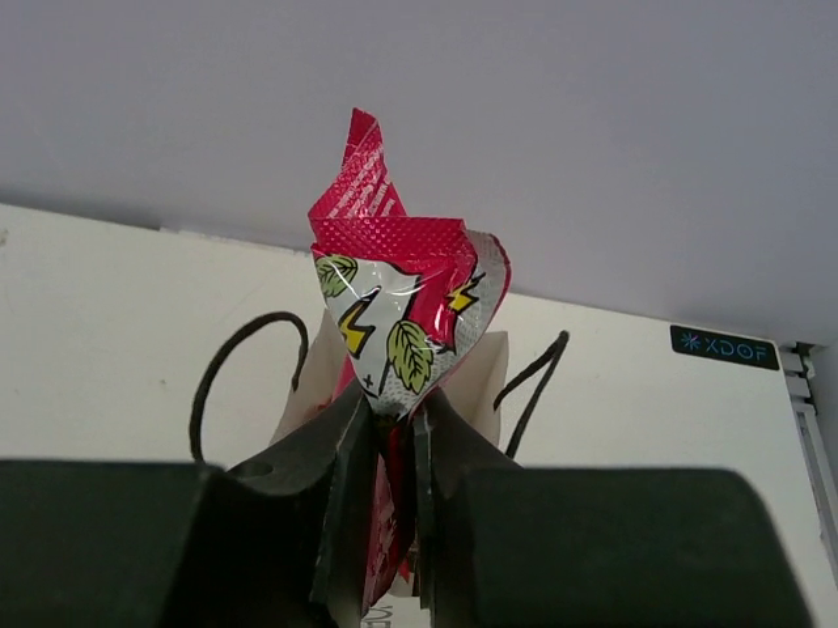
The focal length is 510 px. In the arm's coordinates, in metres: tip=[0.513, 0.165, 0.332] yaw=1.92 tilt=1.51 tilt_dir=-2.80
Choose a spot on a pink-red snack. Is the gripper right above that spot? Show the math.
Pink-red snack: pixel (400, 296)
Spot straight below the gripper: (397, 378)
Error right in the image ≈ 0.001 m
Error up in the image ≈ -0.010 m (measured in the arm's xy plane; from this camera angle, the point appears above the landing spot)
Image right, in the arm's axes = (cos(yaw), sin(yaw)) = (cos(1.92), sin(1.92)) = (-0.342, 0.940)
Image up, in the arm's axes = (-sin(yaw), cos(yaw)) = (-0.940, -0.342)
Move = error right × image right + error up × image up = 0.001 × (-0.342, 0.940) + (-0.010) × (-0.940, -0.342) = (0.009, 0.004) m
Target = tip + move = (0.513, 0.165) + (0.009, 0.004) = (0.522, 0.169) m
Length of the move = √(0.009² + 0.004²) = 0.010 m
Lined up (within 0.02 m)? 0.010 < 0.02, so yes
